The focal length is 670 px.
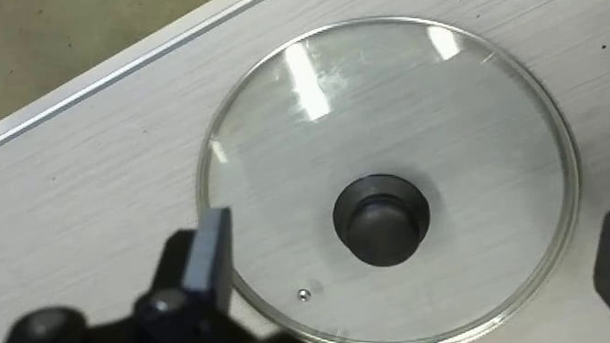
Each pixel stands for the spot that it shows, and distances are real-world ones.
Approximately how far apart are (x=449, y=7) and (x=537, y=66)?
0.213ft

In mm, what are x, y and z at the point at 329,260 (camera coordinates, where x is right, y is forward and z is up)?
(17, 472, -63)

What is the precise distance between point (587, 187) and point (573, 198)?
0.011 m

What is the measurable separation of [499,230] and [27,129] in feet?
1.069

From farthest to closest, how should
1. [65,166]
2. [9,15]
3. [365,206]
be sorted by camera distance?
[9,15], [65,166], [365,206]

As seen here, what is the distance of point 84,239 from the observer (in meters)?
0.481

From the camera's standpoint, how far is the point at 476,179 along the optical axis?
439mm

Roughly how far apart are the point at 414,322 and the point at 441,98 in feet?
0.551

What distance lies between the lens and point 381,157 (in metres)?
0.438

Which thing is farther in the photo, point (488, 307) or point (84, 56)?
point (84, 56)

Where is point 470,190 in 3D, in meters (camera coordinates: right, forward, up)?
(0.109, 0.442, -0.012)

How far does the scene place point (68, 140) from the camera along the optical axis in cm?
45.2

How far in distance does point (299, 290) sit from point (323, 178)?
0.091 meters

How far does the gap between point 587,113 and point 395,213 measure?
138 millimetres

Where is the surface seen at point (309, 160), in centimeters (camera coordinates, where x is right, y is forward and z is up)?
(0.3, 44.3, 0.8)

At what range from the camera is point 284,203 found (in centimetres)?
45.8

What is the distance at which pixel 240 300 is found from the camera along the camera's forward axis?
492 millimetres

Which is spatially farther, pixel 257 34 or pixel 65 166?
pixel 65 166

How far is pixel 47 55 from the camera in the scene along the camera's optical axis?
1.346 m

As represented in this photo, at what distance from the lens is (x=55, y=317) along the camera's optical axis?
10.6cm

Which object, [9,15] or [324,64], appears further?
[9,15]

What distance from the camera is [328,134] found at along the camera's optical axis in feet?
1.427

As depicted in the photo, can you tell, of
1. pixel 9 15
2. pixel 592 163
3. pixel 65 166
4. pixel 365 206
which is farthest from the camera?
pixel 9 15
